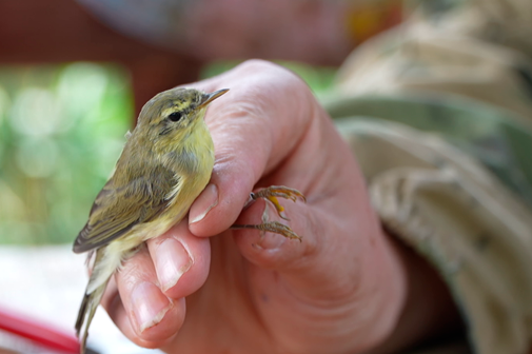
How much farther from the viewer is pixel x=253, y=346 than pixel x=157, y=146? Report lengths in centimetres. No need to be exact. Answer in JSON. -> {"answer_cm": 6}
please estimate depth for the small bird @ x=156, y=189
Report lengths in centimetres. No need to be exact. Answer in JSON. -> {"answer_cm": 37}
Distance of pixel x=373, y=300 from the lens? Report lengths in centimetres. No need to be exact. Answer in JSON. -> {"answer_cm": 43}
